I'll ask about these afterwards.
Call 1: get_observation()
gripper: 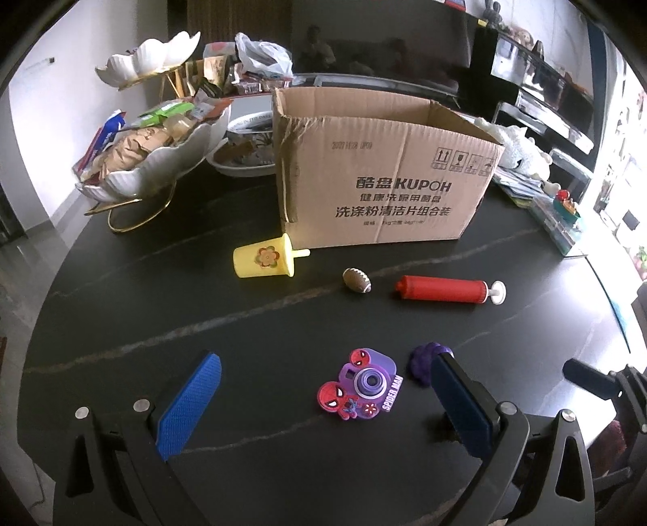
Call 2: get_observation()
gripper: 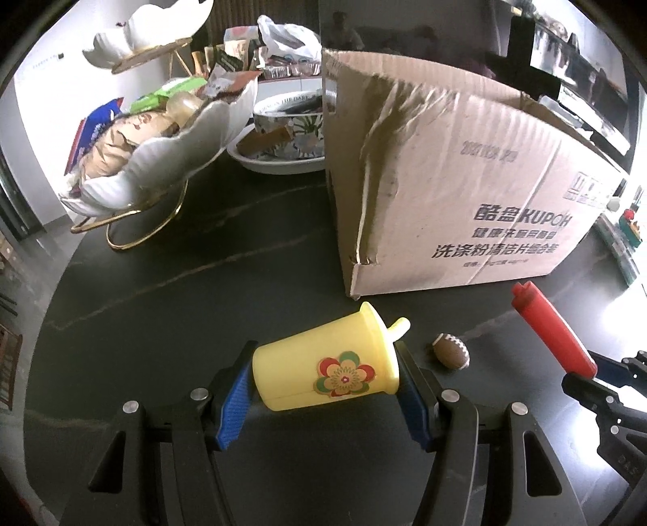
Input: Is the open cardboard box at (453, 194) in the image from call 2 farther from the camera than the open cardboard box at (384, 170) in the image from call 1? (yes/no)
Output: no
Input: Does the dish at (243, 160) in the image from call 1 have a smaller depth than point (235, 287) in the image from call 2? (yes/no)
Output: no
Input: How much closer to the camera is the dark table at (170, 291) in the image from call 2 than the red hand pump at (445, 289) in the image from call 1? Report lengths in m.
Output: 0.034
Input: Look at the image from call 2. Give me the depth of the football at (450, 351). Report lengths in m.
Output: 0.146
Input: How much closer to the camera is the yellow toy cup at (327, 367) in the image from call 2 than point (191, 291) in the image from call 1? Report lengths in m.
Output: 0.150
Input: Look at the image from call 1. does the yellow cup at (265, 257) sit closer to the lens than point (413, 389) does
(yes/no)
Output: no
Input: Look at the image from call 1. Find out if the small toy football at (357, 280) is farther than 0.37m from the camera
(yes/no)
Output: no
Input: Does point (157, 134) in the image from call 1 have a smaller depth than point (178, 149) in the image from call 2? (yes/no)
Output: no
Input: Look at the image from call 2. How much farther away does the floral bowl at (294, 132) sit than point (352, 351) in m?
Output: 0.170
